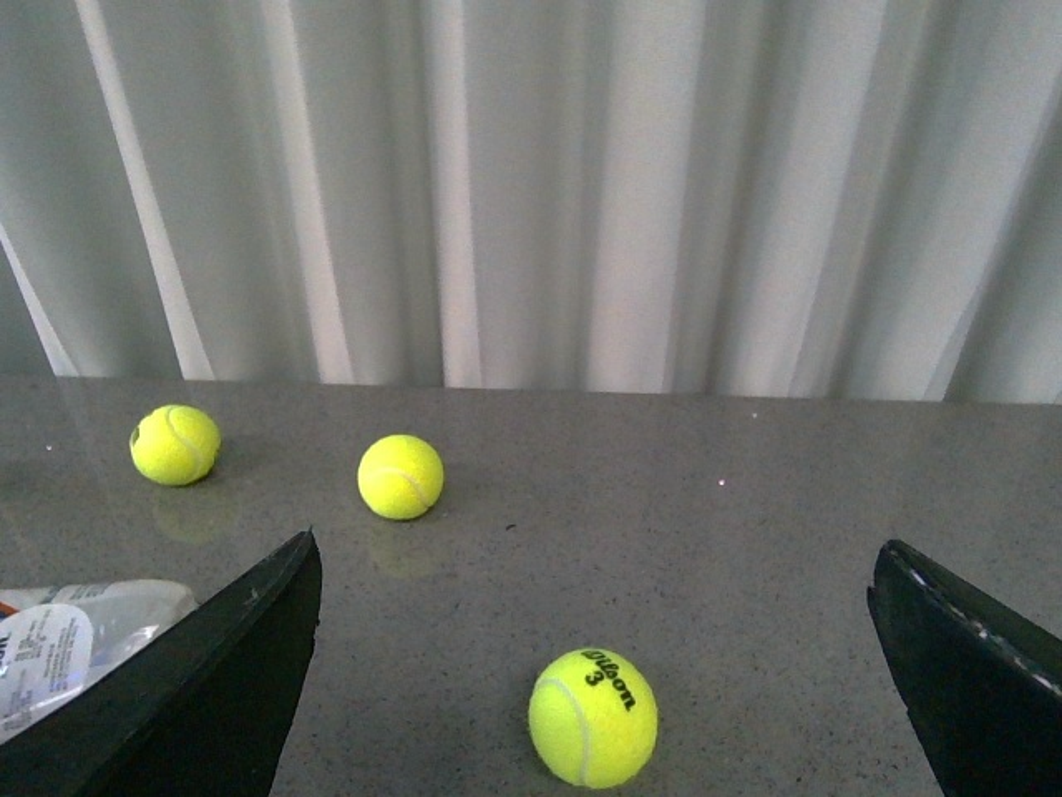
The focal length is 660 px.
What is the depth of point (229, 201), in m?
0.654
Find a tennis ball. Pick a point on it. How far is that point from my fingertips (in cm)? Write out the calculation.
Where the fingertips would meet: at (583, 555), depth ≈ 10.0 cm
Tennis ball: at (591, 714), depth ≈ 31.8 cm
Forward = object depth - fingertip depth = 31.8 - 10.0 = 21.8 cm
Right of the fingertips ≈ 2.1 cm
Down from the fingertips ≈ 12.6 cm
Distance = √(forward² + right² + down²) = √(21.8² + 2.1² + 12.6²) = 25.3 cm
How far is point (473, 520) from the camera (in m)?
0.538
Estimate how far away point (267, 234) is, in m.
0.688
